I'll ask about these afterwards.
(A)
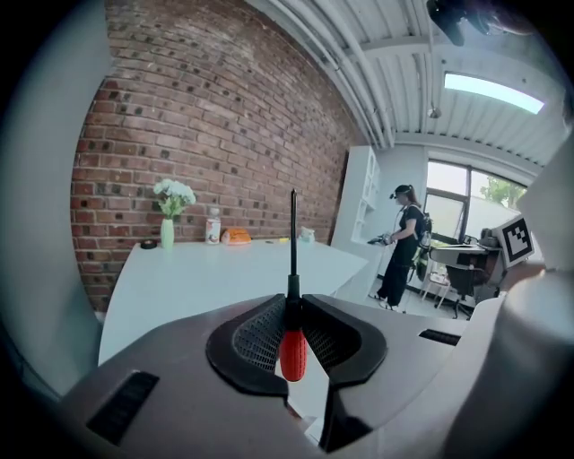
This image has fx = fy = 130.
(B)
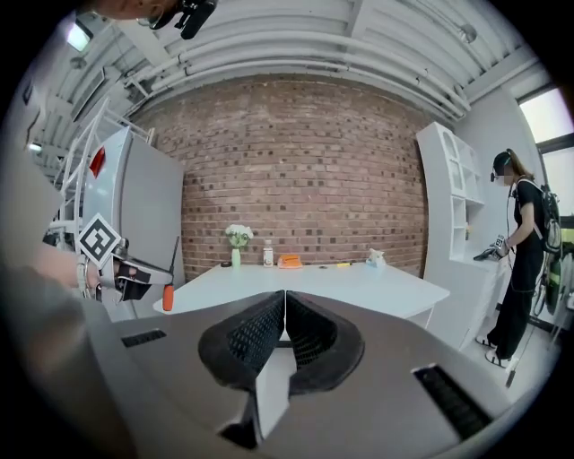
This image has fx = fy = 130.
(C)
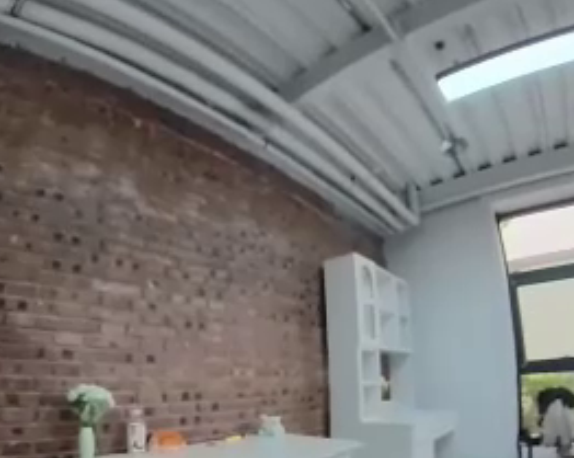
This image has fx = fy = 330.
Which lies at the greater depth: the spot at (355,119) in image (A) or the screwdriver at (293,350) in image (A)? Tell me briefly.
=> The spot at (355,119) in image (A) is deeper.
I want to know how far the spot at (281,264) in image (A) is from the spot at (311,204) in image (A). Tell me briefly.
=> Roughly 82.1 cm.
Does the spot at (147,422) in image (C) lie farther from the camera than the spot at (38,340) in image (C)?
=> Yes
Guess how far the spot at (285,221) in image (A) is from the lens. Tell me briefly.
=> Roughly 108.1 cm from the viewpoint.
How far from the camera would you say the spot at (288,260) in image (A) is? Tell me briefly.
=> Estimated at 64.6 cm.
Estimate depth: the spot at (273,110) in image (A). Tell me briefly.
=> It's about 72.7 cm away.
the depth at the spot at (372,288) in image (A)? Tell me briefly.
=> Approximately 183.2 cm.
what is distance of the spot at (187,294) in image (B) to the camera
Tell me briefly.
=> Its depth is about 45.7 cm.
